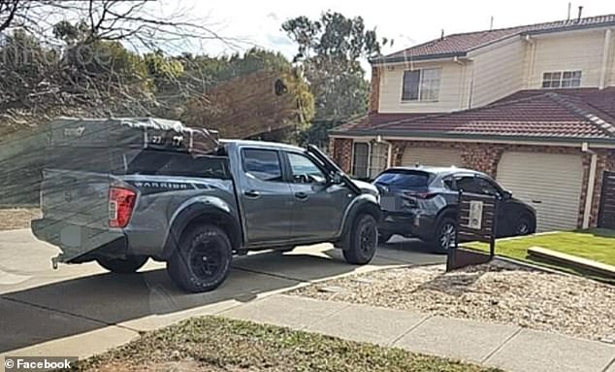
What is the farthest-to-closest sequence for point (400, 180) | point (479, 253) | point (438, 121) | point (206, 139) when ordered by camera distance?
point (438, 121) > point (400, 180) > point (479, 253) > point (206, 139)

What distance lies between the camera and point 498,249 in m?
9.98

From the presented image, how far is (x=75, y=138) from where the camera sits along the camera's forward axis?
22.3ft

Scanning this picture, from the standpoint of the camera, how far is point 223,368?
4574 millimetres

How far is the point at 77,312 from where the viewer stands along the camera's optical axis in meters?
6.10

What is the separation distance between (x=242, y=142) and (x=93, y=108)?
17.2 feet

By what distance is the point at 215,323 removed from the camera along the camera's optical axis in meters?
5.68

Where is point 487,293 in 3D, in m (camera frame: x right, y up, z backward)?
(2.07, -1.24, -6.94)

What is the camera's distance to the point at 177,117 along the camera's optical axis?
13.7 meters

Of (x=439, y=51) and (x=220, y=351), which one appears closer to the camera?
(x=220, y=351)

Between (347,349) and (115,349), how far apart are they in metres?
1.93

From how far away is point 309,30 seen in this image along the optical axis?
1479 inches

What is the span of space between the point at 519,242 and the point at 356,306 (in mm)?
5670

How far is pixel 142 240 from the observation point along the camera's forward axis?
252 inches

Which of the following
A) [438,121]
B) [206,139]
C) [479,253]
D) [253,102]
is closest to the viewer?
[206,139]

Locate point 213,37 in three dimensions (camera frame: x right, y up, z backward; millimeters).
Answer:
(-1687, 2674, -10883)

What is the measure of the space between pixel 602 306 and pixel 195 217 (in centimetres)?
457

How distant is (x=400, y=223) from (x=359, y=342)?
5.98 m

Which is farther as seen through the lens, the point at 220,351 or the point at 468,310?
the point at 468,310

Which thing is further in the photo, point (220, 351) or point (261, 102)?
point (261, 102)

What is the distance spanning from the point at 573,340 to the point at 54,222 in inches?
212

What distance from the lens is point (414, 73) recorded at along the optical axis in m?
22.1

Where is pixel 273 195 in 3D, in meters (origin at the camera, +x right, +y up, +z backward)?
(-0.45, -0.13, -7.97)
